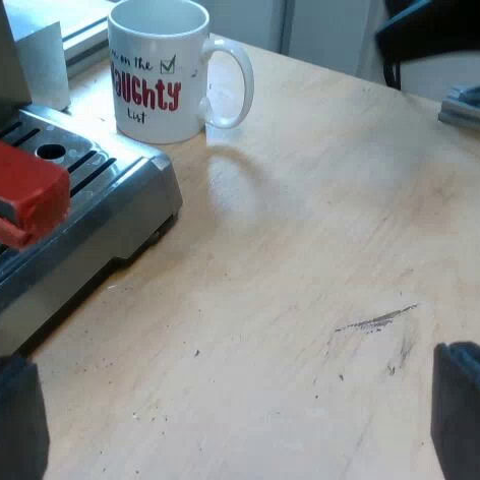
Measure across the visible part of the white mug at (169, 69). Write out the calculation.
Real size ≈ 11.3 cm
Endpoints: (112, 73), (250, 64)
Size in the image = √((250 - 112)² + (73 - 64)²) = 138 px
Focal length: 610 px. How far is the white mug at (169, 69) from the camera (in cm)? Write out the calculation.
Distance from the camera = focal length × real size / size in the image = 610 × 11.3 / 138 = 49.9 cm
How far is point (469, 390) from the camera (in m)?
0.102
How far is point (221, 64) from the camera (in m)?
0.658
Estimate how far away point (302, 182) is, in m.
0.508
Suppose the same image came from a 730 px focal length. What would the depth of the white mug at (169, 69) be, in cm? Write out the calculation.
Distance from the camera = focal length × real size / size in the image = 730 × 11.3 / 138 = 59.8 cm
